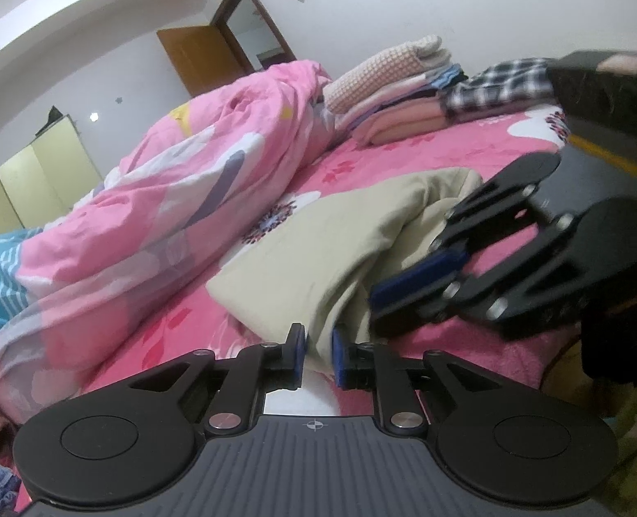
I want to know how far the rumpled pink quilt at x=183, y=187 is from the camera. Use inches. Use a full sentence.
The camera is separated from the rumpled pink quilt at x=183, y=187 by 19.2 in.
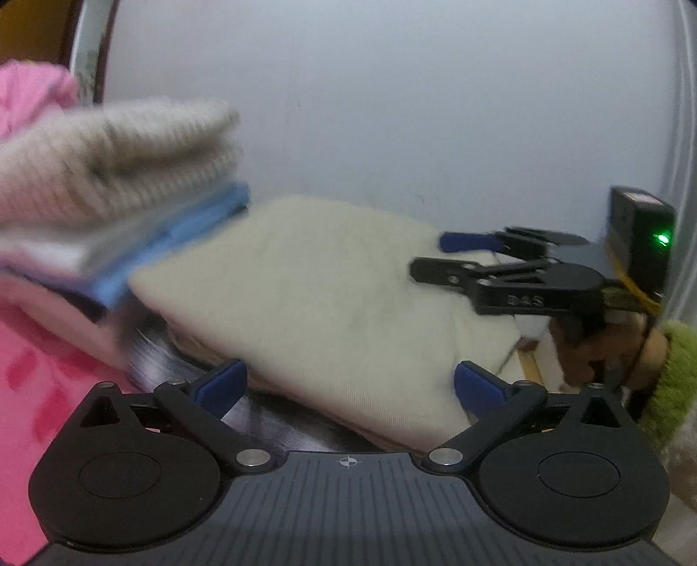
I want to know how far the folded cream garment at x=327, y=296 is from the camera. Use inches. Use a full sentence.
The camera is separated from the folded cream garment at x=327, y=296 by 7.7 in.
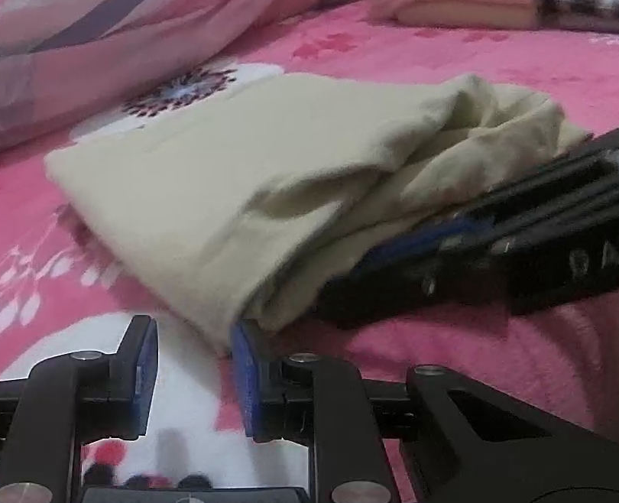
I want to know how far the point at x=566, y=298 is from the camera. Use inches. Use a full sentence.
The camera is separated from the point at x=566, y=298 by 5.4 in.
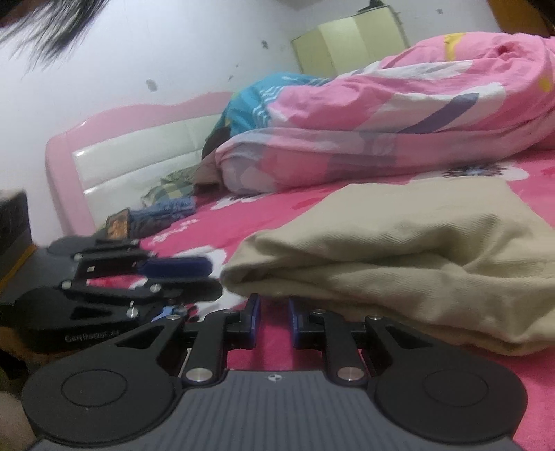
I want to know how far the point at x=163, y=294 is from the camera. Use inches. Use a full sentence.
The camera is separated from the point at x=163, y=294 by 6.2 in.
